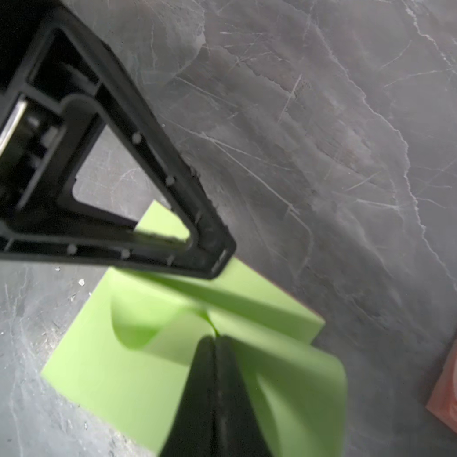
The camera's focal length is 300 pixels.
The separation between the fingertips and the green page at (226, 306) measures 0.6 in.
